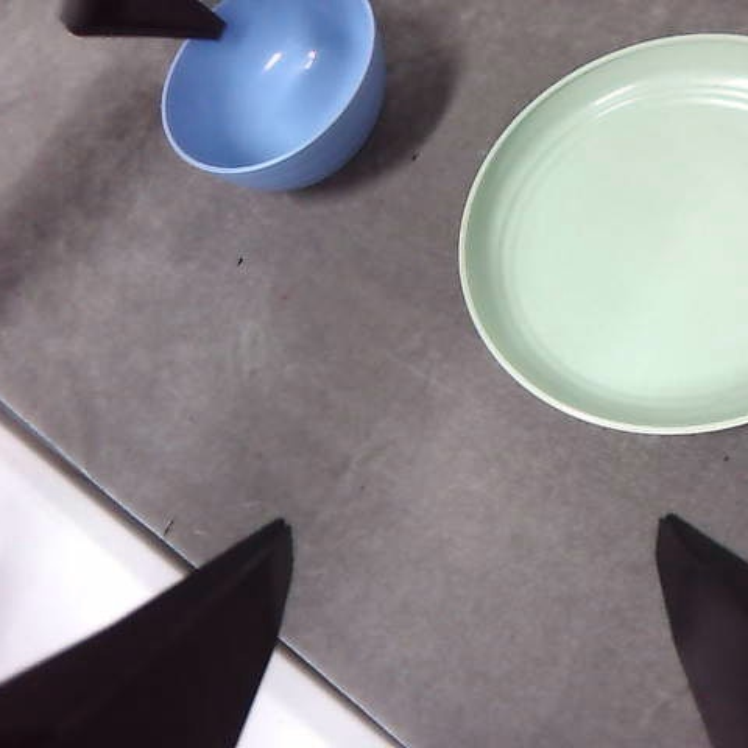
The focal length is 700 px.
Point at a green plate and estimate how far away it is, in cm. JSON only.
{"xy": [691, 226], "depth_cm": 34.1}
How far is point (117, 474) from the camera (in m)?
0.403
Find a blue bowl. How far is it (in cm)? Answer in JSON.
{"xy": [271, 102], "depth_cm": 44.7}
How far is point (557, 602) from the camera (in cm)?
30.8
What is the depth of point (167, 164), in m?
0.471
